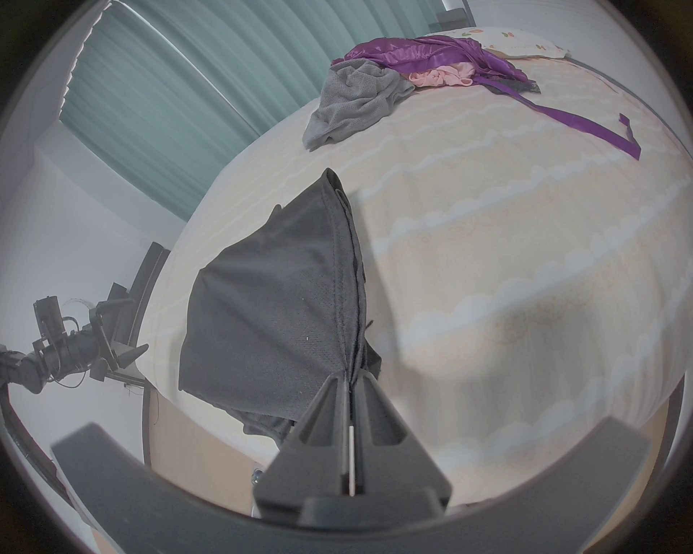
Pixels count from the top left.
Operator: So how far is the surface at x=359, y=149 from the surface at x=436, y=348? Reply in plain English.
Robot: That's roughly 27.0 cm.
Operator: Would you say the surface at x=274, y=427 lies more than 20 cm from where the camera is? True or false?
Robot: false
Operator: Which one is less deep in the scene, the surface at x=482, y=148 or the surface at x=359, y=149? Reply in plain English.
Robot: The surface at x=482, y=148.
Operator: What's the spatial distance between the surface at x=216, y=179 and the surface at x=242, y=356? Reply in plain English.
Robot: Around 145.7 cm.
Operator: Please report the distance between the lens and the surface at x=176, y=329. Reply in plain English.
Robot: 30.7 cm.
